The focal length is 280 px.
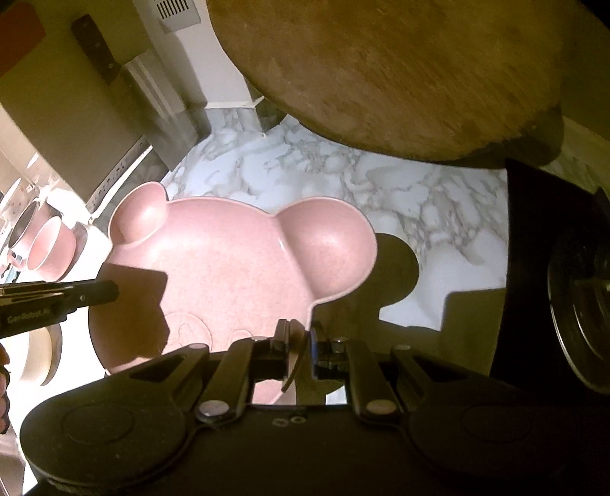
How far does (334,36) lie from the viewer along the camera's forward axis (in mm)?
212

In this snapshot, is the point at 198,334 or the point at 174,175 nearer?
the point at 198,334

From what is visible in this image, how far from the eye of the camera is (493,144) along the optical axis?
0.790 feet

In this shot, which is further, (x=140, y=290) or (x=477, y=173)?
(x=477, y=173)

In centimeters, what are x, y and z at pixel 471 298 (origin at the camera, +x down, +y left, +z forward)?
(3.7, -16.2, 23.0)

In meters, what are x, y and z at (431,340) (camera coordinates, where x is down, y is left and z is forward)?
(0.071, -0.116, 0.222)

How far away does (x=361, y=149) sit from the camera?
34.6 centimetres

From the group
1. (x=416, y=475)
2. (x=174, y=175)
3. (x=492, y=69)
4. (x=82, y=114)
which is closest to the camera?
(x=416, y=475)

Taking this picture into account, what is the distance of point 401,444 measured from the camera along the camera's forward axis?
0.148 ft

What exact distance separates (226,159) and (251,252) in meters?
0.27

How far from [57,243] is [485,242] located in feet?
1.94

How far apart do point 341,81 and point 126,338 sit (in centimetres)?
31.5

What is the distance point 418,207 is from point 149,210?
265 millimetres

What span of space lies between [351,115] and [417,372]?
308mm

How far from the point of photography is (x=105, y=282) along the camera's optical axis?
17.6 cm

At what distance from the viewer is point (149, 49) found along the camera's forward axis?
0.29 m

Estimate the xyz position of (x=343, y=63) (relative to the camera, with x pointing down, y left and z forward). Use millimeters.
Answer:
(-201, -46, 240)

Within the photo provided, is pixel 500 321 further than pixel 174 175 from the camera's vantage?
No

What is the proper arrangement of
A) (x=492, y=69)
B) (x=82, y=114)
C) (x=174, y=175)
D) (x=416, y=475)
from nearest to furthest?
(x=416, y=475) < (x=492, y=69) < (x=82, y=114) < (x=174, y=175)

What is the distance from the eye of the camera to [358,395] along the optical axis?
0.06 m

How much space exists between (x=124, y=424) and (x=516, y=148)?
0.48m

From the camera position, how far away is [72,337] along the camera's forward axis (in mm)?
301

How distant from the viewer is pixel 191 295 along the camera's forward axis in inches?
7.48
